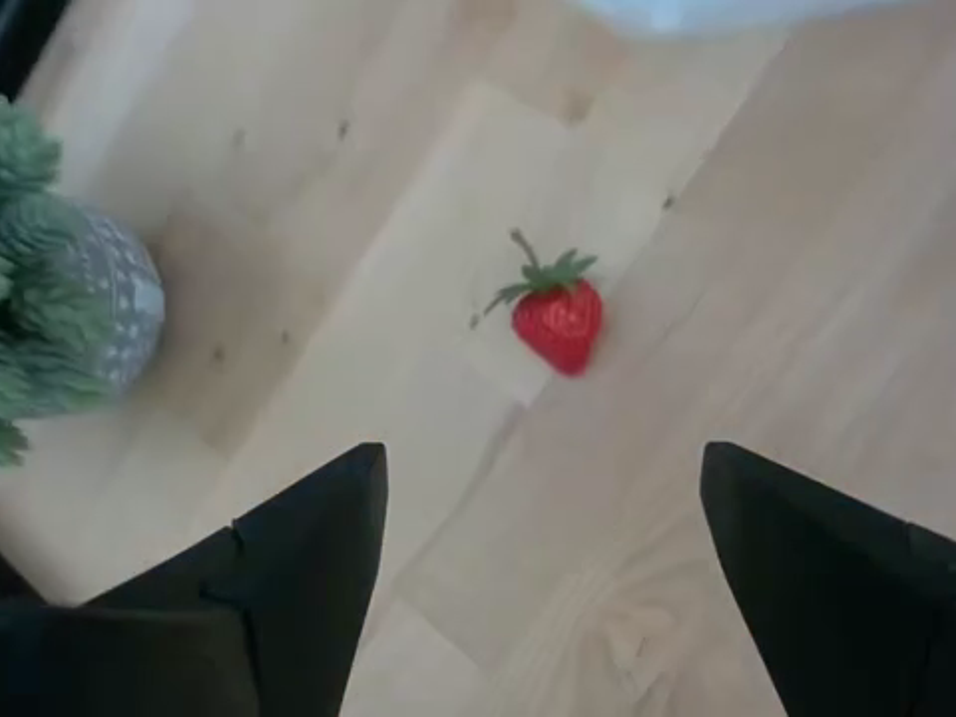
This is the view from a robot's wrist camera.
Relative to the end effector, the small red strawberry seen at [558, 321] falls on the right.
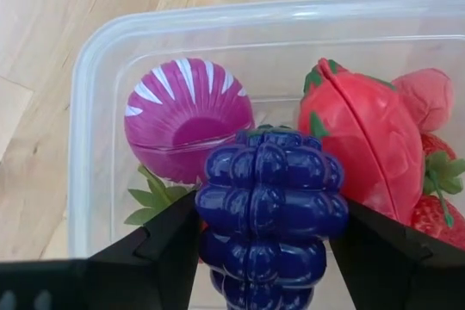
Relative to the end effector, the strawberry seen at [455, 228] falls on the right.
